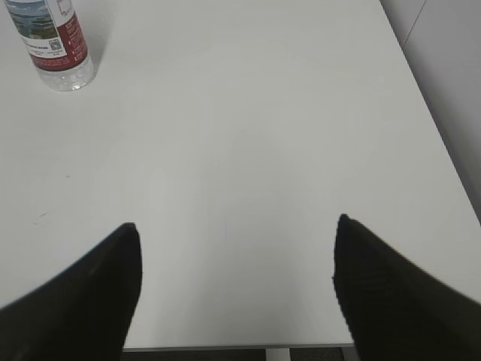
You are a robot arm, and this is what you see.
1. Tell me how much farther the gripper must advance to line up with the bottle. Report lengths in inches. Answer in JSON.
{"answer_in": 12.3}
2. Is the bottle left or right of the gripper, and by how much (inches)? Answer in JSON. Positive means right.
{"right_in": -7.5}
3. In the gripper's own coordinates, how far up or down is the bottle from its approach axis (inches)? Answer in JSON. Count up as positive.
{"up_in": 1.9}
